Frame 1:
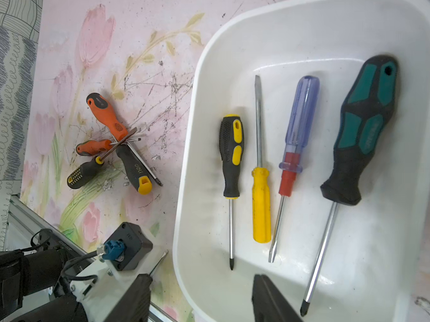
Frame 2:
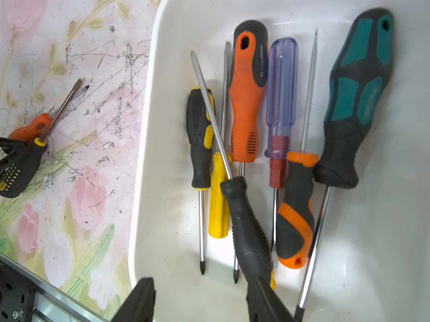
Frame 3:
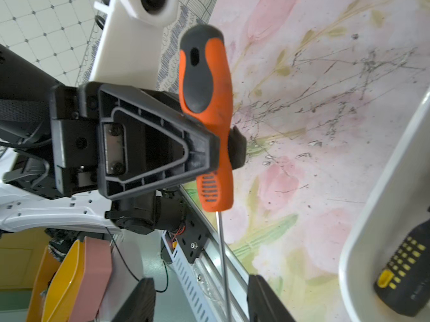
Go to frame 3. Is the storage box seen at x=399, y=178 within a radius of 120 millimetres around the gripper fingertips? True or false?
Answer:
false
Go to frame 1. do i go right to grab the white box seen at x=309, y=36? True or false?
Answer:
true
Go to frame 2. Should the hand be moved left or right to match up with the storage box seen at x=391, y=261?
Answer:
right
